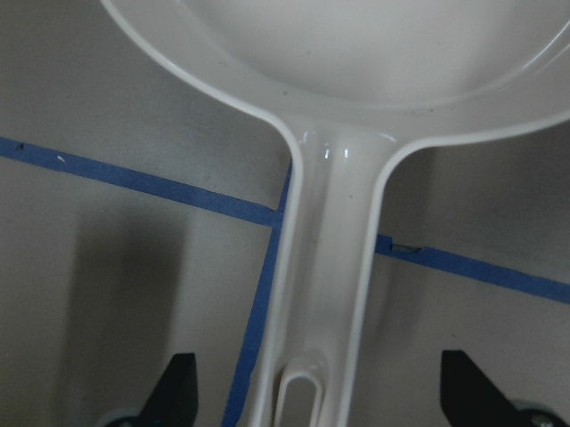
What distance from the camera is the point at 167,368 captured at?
5.25 inches

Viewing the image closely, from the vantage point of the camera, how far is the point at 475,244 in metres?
0.20

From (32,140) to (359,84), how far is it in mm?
162

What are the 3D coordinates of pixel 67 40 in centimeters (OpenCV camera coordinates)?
(-10.3, -8.2, 19.3)

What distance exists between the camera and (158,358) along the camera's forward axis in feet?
0.75

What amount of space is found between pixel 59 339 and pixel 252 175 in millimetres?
145

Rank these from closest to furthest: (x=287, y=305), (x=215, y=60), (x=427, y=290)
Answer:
(x=287, y=305)
(x=215, y=60)
(x=427, y=290)

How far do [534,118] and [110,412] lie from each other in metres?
0.26

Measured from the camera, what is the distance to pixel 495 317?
20.9 cm

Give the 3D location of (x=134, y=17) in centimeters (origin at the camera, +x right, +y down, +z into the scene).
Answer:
(-5.1, -6.7, 13.9)

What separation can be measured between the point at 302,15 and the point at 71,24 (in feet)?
0.35

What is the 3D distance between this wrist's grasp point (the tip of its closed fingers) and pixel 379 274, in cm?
6.6

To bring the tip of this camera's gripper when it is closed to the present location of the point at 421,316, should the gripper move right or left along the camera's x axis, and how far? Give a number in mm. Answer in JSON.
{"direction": "right", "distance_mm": 57}

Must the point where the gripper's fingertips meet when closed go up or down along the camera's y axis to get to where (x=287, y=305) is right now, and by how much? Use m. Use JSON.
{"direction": "up", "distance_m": 0.028}

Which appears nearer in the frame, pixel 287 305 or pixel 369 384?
pixel 287 305

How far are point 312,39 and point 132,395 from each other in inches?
8.41

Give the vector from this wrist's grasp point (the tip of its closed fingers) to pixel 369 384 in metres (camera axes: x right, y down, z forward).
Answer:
(0.033, 0.034, 0.063)

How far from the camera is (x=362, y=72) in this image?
0.19 m

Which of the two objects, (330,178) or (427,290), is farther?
(427,290)

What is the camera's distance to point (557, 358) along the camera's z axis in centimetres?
21.2

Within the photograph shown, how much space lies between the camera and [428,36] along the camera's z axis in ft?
0.59

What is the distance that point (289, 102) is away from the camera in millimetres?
189

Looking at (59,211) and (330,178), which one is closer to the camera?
(330,178)

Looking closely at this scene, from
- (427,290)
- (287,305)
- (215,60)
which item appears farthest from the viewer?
(427,290)

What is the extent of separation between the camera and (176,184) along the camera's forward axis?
20.5 cm

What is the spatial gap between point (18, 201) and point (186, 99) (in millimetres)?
105

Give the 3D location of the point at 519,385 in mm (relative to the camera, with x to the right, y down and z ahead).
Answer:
(123, 90, 217)
